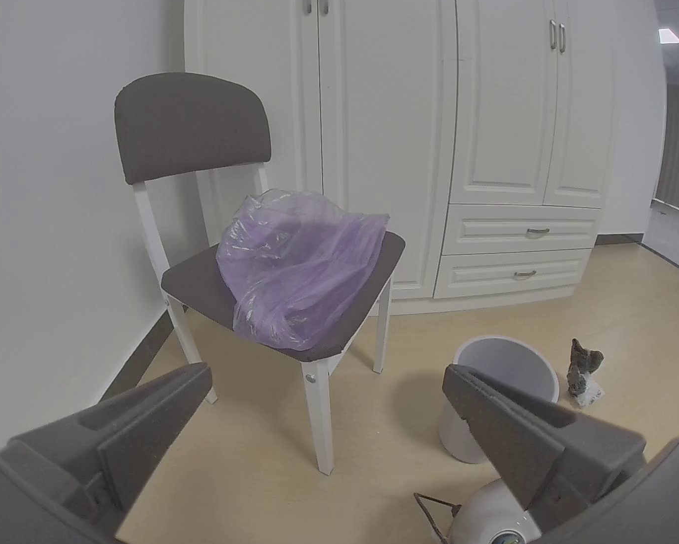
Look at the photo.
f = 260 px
Distance from camera to the spot at [280, 176]: does it exceed 160 centimetres?
Answer: No
Find the distance between the spot at [366, 108] and the camera. Report lengths in centimeters.
Answer: 62.3
Tell me how far it is between the spot at [366, 108] and the spot at [424, 347]. Report lengths in centimeters.
Answer: 77.4
Work out how far the spot at [180, 37] is from the camera's viewpoint. Report lengths in centimeters.
Answer: 66.6
What's the range from the camera to the spot at [196, 326]? Report lengths in centimeters.
Answer: 92.6
Work out how far the spot at [311, 103] is from the camera's viewpoint. Report lengths in centimeters.
Answer: 61.1
In this picture, how far from the camera is the spot at [448, 58]? Report lengths in centimeters.
Answer: 54.9
What's the spatial distance between the spot at [280, 176] and the spot at [196, 326]? Report lengths in centimeters.
Answer: 66.7
